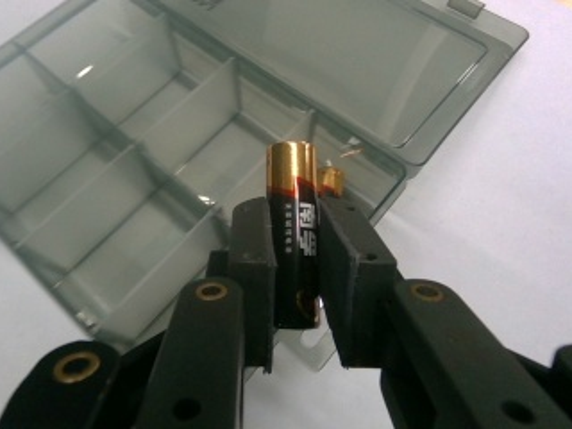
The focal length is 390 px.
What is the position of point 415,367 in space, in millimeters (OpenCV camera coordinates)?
(20, 24, 62)

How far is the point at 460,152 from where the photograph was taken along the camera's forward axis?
8.47 inches

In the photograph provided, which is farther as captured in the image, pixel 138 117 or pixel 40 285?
pixel 138 117

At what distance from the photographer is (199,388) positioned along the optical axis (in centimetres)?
4.9

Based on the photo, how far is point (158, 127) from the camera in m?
0.170

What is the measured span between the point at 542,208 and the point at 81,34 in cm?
26.4

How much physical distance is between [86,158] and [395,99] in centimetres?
17.6

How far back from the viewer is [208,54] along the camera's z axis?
0.680 feet

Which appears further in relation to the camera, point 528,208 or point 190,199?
point 528,208

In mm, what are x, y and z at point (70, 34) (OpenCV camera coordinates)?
(-120, -100, 206)

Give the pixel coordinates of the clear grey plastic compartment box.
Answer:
(149,134)

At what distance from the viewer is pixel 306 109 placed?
0.593ft

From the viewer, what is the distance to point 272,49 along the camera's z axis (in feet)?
0.777

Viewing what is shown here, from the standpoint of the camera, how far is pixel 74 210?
0.519ft

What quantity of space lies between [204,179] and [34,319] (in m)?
0.106

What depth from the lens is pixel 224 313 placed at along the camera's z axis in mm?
64

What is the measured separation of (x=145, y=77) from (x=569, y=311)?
0.241 meters

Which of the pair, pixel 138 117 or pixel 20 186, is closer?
pixel 20 186
